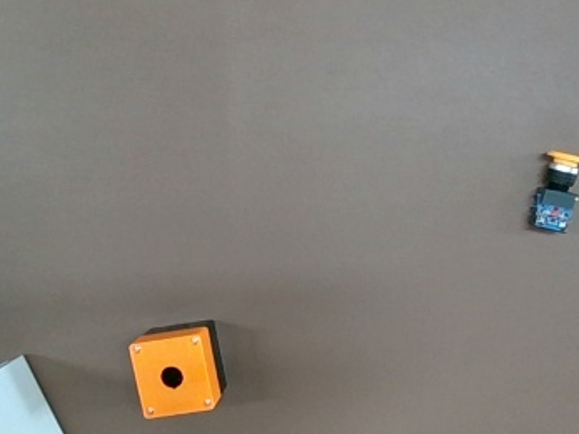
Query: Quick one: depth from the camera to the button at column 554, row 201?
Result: Maybe 62 cm.
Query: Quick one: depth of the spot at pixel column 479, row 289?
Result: Maybe 66 cm.
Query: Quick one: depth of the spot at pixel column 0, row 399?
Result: Maybe 64 cm.
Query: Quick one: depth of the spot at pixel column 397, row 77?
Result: Maybe 65 cm.
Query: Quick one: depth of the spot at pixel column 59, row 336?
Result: Maybe 71 cm.
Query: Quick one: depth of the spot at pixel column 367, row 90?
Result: Maybe 65 cm.
